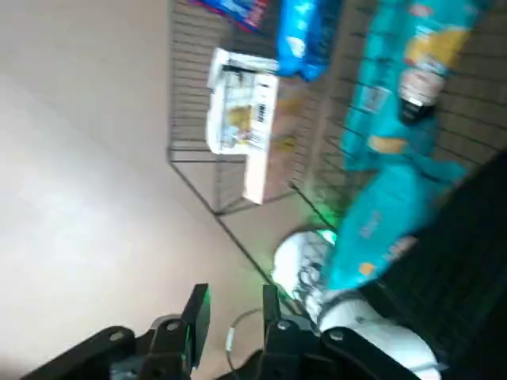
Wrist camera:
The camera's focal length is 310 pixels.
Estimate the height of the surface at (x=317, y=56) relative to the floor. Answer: 7.5 inches
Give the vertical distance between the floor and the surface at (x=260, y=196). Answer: 8.1 inches
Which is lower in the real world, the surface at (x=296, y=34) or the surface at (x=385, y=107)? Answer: the surface at (x=296, y=34)
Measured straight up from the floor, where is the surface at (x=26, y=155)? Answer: 0.0 inches
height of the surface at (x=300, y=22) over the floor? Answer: 7.9 inches
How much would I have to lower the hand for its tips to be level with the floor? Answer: 16.4 inches
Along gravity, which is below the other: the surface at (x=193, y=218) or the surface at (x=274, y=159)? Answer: the surface at (x=193, y=218)
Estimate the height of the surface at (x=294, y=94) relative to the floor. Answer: 7.1 inches
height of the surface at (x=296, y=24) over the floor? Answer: 7.7 inches
